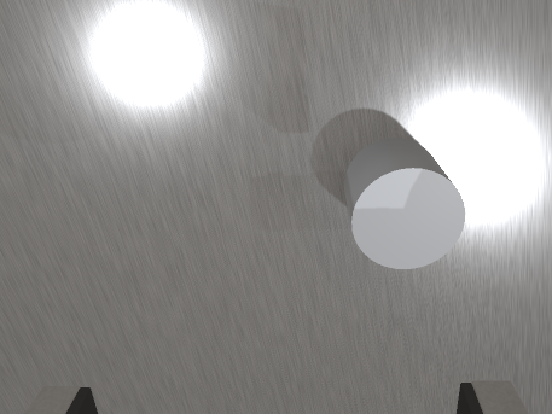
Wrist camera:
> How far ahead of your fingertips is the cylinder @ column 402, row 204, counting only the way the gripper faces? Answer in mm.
69
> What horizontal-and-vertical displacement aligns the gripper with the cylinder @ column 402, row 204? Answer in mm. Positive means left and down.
-38, -14
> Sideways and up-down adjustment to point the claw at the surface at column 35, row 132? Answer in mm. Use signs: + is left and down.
99, -29
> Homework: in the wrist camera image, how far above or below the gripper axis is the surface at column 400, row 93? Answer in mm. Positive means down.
-44
